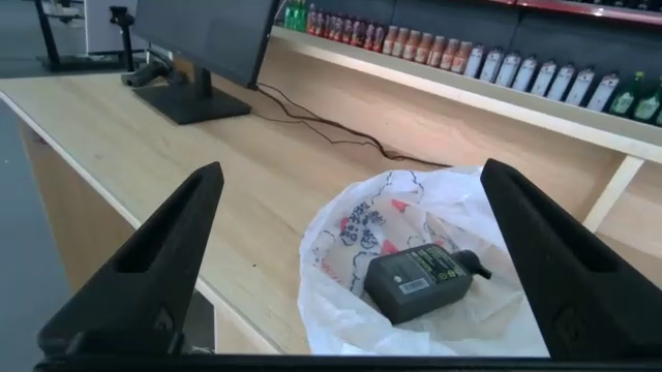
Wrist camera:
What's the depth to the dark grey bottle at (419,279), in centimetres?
About 33.5 cm.

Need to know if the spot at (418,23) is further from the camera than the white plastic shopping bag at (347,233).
Yes.

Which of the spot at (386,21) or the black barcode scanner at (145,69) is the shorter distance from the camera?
The black barcode scanner at (145,69).

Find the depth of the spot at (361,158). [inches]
About 25.4 in.

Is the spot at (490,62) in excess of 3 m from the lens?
No.

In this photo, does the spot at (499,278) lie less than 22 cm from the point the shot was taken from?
No.

